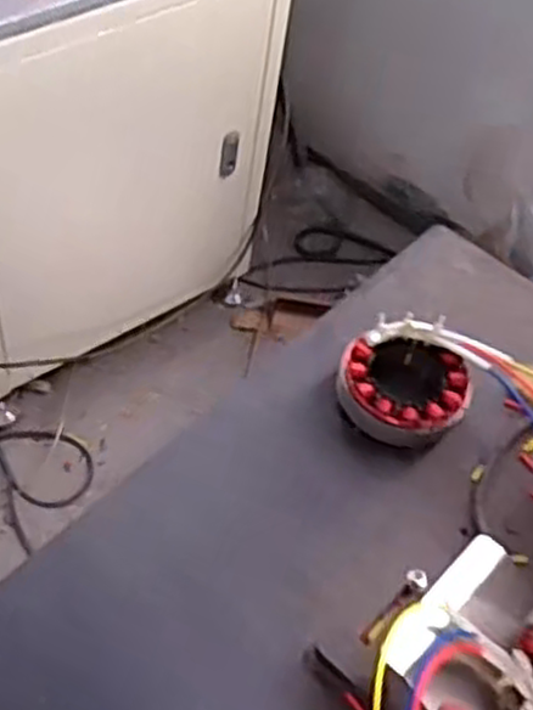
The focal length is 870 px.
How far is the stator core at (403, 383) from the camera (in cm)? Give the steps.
Edges: (335, 390), (472, 390)
Physical span ≈ 9.7 cm
Span in the image = 472 - 335 = 137 px
Depth = focal length · physical span / span in the image = 870 · 9.7 / 137 = 61.6 cm
